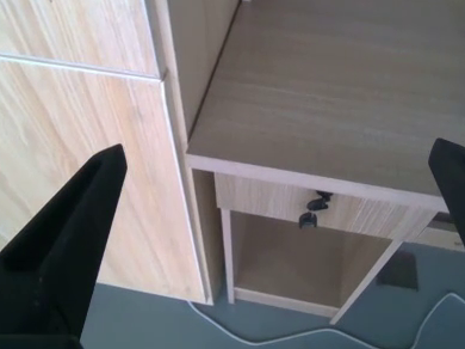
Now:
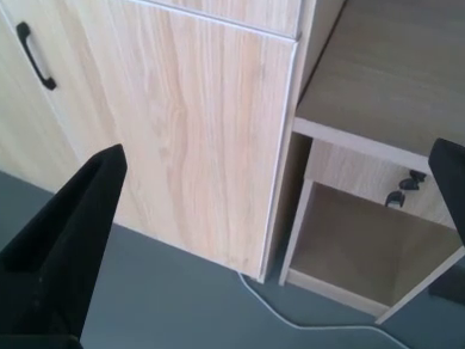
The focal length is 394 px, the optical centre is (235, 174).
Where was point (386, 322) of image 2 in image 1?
[340, 321]
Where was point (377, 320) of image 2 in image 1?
[331, 321]
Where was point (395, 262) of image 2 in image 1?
[338, 261]
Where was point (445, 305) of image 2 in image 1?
[393, 292]
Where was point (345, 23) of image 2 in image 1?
[234, 39]
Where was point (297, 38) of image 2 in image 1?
[162, 77]
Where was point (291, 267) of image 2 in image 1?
[236, 286]
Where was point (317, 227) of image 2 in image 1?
[258, 239]
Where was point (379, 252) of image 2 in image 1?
[322, 254]
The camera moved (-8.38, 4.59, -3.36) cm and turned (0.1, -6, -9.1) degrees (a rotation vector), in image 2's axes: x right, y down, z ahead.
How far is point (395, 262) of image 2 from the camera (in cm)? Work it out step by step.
Match in image 1: (338, 261)
Lens distortion: small
Without the rotation = (338, 261) rotated by (-0.1, 6, 9.1) degrees = (367, 284)
Disparity in x = 367 - 395 = -28 px
Pixels from centre = 367 - 235 = 132 px
Depth = (focal length * move right - pixels from centre * move ahead) / disparity = (394 * (-8.38) - 132 * (-3.36)) / (-28) = (-3301.72 - (-443.52)) / (-28) = -2858.2 / (-28) = 102.1 cm
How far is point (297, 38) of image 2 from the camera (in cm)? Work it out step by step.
Match in image 1: (162, 77)
Lens distortion: small
Without the rotation = (162, 77) rotated by (-0.1, 6, 9.1) degrees = (220, 72)
Disparity in x = 220 - 297 = -77 px
Pixels from centre = 220 - 235 = -15 px
Depth = (focal length * move right - pixels from centre * move ahead) / disparity = (394 * (-8.38) - (-15) * (-3.36)) / (-77) = (-3301.72 - 50.4) / (-77) = -3352.12 / (-77) = 43.5 cm
